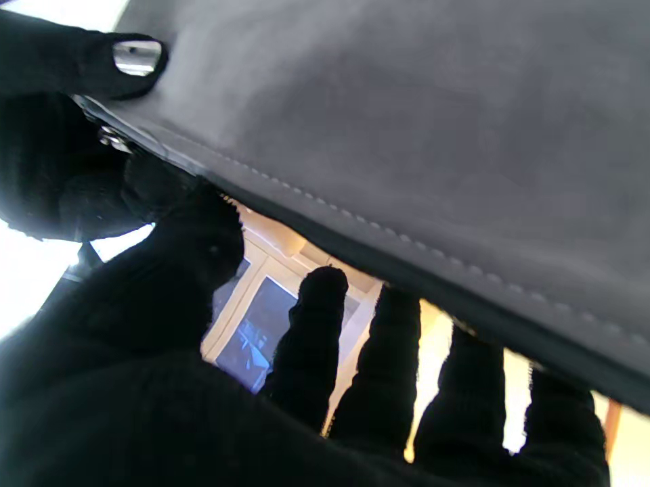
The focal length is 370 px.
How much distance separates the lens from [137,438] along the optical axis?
0.047 m

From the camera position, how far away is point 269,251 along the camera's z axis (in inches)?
33.05

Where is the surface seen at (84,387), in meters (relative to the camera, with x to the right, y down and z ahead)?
(-0.032, 0.019, 0.051)

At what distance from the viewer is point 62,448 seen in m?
0.045

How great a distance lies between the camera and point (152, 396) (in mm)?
50

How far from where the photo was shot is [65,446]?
0.148ft

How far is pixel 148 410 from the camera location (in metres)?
0.049

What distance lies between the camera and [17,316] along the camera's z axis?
1.264 metres

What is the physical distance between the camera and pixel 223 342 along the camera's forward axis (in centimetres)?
78.9

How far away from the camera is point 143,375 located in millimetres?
52
